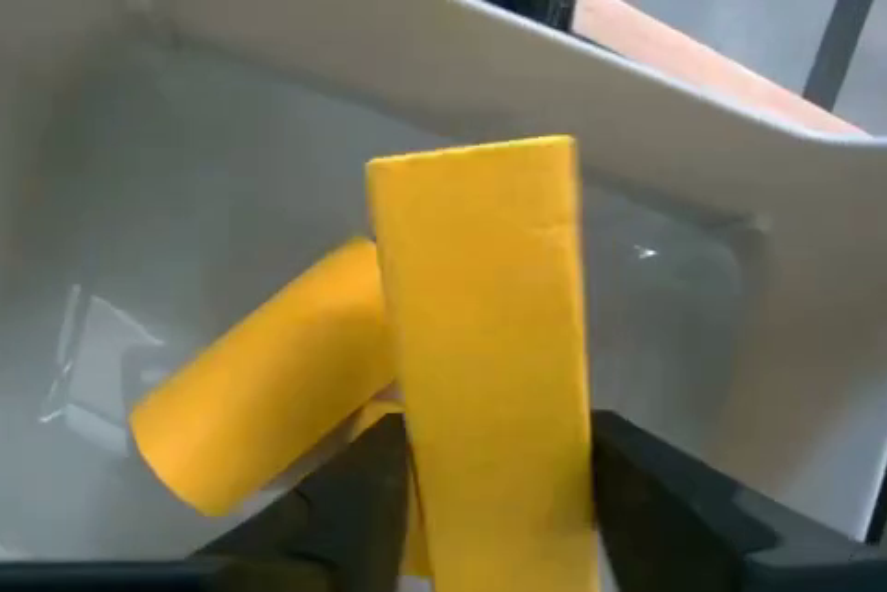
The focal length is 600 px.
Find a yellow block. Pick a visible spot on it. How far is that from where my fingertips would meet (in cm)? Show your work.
Where the fingertips would meet: pixel (505, 435), depth ≈ 10.9 cm
Yellow block: pixel (474, 205), depth ≈ 8.4 cm
Forward = object depth − fingertip depth = 8.4 − 10.9 = -2.5 cm
Right of the fingertips ≈ -0.7 cm
Down from the fingertips ≈ -3.6 cm
Straight-line distance = √(forward² + right² + down²) = √((-2.5)² + (-0.7)² + (-3.6)²) = 4.4 cm
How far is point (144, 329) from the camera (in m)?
0.15
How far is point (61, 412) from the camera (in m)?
0.14
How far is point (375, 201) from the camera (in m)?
0.08
